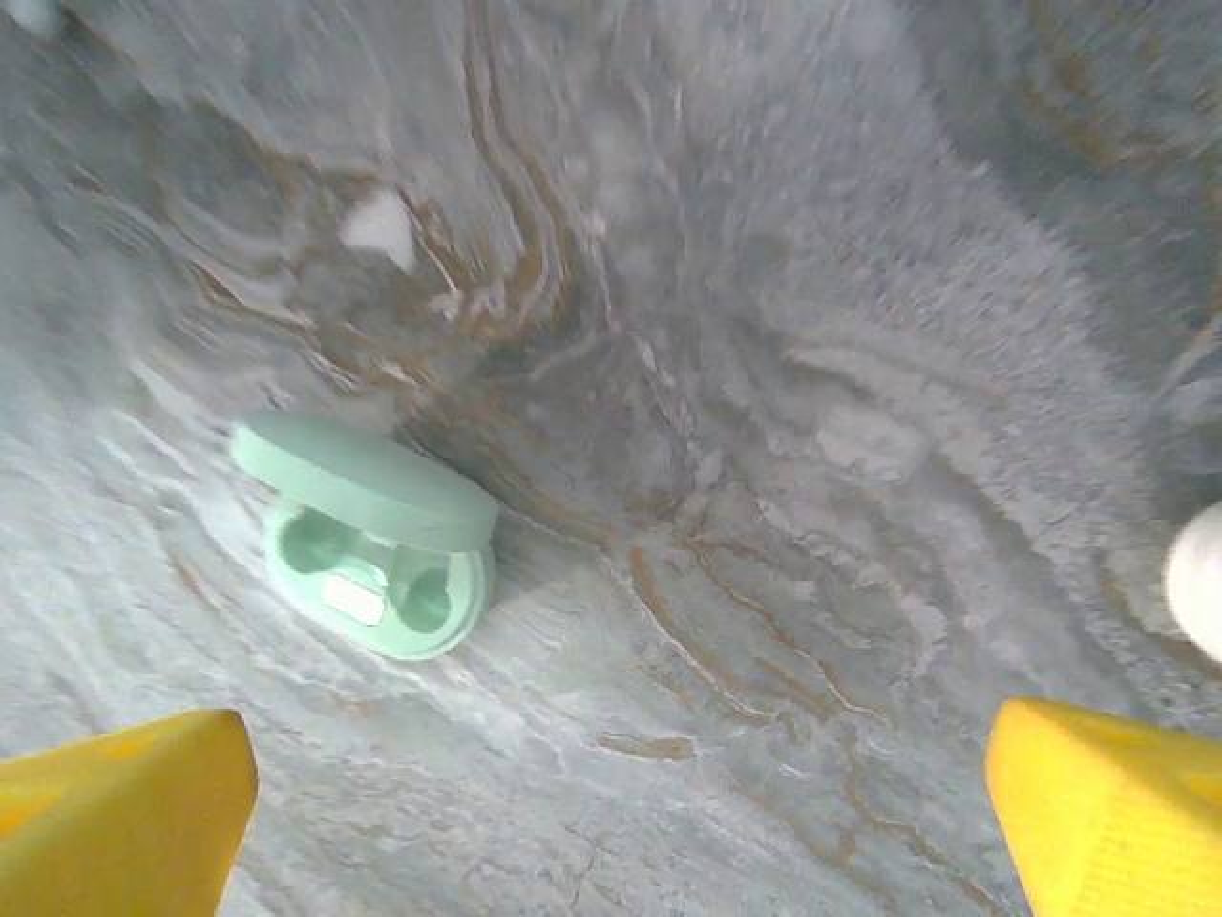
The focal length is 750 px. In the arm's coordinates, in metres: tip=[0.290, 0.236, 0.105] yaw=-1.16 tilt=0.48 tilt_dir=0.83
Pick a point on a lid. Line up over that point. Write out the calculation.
Lid: at (375, 486)
Going straight down, the gripper lands at: (695, 600)
Error right in the image ~ -0.055 m
Error up in the image ~ 0.031 m
Image right, in the arm's axes = (cos(yaw), sin(yaw)) = (cos(-1.16), sin(-1.16)) = (0.399, -0.917)
Image up, in the arm's axes = (-sin(yaw), cos(yaw)) = (0.917, 0.399)
Move = error right * image right + error up * image up = -0.055 * (0.399, -0.917) + 0.031 * (0.917, 0.399) = (0.006, 0.063) m
Target = tip + move = (0.290, 0.236) + (0.006, 0.063) = (0.296, 0.299) m
Distance to move = sqrt(0.006**2 + 0.063**2) = 0.063 m
Lined up already (within 0.02 m)? 0.063 >= 0.02, so no
